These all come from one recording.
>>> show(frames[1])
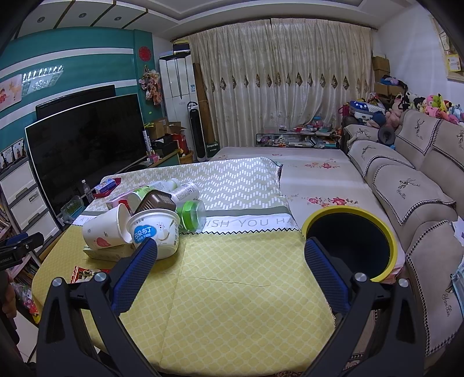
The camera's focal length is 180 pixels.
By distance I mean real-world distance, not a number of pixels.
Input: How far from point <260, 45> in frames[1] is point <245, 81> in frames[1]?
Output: 69.4 cm
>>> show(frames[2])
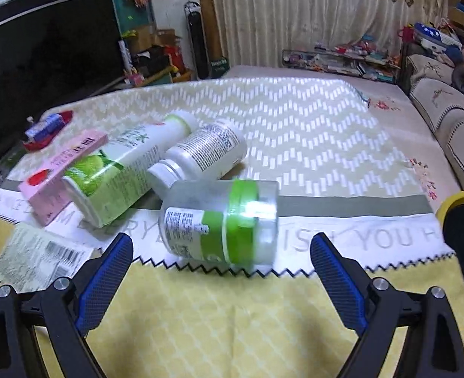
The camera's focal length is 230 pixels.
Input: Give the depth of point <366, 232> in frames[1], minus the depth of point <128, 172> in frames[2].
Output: 17.5 cm
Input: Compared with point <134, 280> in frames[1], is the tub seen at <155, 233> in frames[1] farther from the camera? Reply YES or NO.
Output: YES
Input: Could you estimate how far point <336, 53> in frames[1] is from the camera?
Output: 176.5 cm
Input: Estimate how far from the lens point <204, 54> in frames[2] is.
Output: 209.4 cm
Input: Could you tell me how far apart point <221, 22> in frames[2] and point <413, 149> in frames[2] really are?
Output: 245.1 cm
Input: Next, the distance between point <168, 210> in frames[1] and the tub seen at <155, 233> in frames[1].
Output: 4.4 cm
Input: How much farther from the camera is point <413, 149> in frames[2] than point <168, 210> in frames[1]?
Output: 76.8 cm
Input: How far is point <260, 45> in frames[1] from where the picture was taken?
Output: 209.6 cm
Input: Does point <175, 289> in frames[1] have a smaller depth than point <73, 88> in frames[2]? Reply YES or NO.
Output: YES
